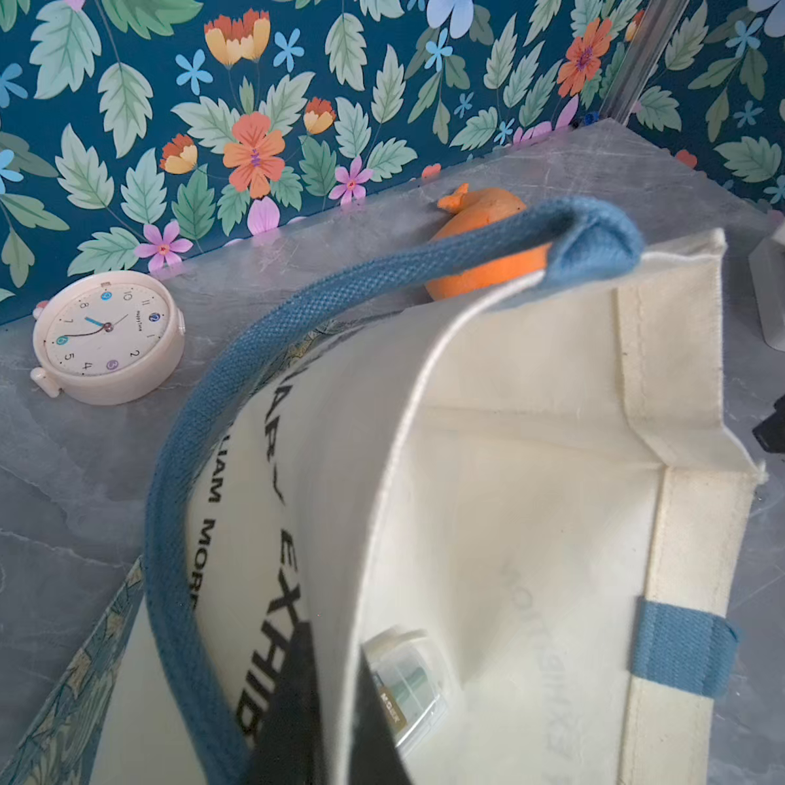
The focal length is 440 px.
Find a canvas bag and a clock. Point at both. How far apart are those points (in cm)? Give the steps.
Canvas bag: pixel (486, 478), depth ≈ 24.2 cm
Clock: pixel (106, 339), depth ≈ 39.6 cm
Gap across the image ≈ 30.2 cm
Depth gap = 39.6 - 24.2 = 15.4 cm
Total distance = √(gap across the image² + depth gap²) = √(30.2² + 15.4²) = 33.9 cm
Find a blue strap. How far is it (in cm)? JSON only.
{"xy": [687, 642], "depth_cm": 21.9}
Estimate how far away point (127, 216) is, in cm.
44.9
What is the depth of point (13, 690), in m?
0.29
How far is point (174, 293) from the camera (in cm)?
47.6
